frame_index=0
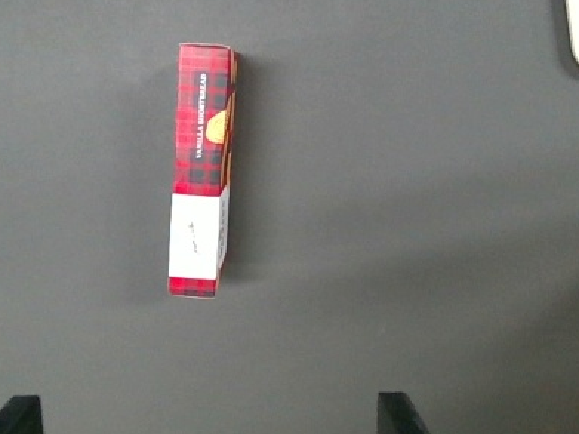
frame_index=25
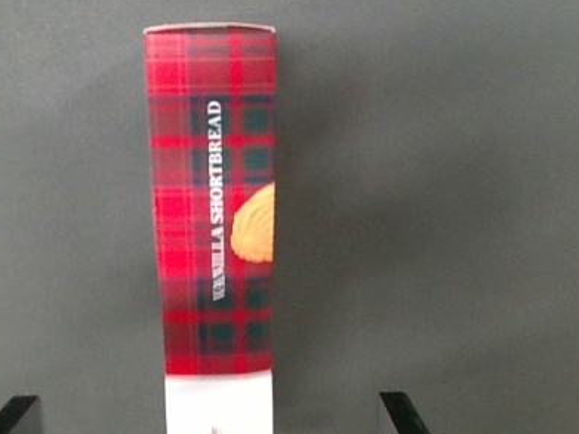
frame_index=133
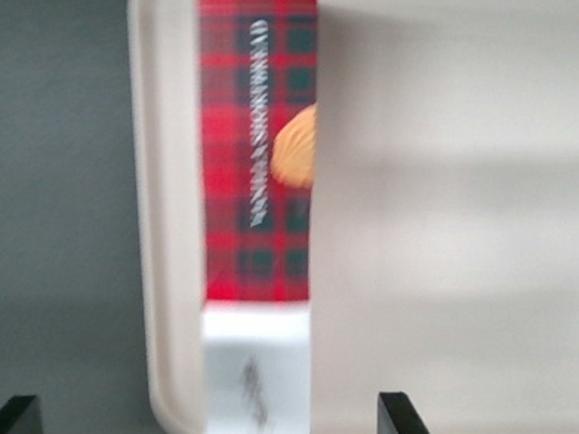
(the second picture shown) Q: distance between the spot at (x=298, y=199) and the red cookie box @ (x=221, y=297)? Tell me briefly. Between the spot at (x=298, y=199) and the red cookie box @ (x=221, y=297), the distance is 0.108 m.
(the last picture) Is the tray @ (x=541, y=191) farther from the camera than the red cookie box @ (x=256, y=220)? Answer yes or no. yes
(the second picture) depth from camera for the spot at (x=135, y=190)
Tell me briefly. Measured from the camera, the spot at (x=135, y=190) is 0.283 m away.
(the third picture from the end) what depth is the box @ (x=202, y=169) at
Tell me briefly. The box @ (x=202, y=169) is at a depth of 0.470 m.
